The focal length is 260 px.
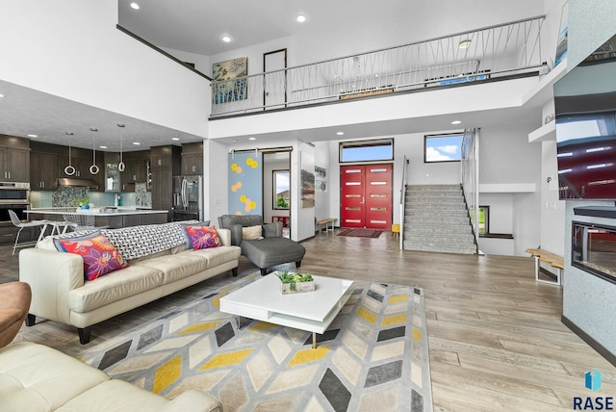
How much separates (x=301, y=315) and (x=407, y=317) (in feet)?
4.05

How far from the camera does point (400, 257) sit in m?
5.15

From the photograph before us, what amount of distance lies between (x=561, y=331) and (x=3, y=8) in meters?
6.90

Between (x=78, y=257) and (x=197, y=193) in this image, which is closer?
(x=78, y=257)

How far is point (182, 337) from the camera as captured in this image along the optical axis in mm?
2180

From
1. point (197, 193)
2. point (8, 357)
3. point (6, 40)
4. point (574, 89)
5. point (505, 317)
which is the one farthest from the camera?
point (197, 193)

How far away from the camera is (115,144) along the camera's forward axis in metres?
7.32

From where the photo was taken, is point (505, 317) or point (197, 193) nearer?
point (505, 317)

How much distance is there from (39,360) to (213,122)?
6001 mm

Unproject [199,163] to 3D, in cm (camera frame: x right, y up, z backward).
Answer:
(-277, 110, -675)

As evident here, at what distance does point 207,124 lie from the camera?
6422 millimetres

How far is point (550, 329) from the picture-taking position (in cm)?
237

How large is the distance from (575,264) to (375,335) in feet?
6.17

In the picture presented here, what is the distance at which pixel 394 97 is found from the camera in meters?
4.90

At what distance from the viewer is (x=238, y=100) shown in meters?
7.10

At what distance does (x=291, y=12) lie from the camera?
570 centimetres

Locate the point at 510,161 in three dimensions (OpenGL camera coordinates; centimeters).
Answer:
(532, 117, -692)

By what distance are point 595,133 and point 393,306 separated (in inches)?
86.8

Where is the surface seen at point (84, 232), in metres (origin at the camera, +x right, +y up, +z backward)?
(-2.41, -0.28, -2.84)

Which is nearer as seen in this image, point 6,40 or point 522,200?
point 6,40

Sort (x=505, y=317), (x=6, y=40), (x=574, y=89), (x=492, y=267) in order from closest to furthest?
(x=574, y=89)
(x=505, y=317)
(x=6, y=40)
(x=492, y=267)

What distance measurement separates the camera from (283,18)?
5.93 metres

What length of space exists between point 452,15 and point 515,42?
7.31 ft
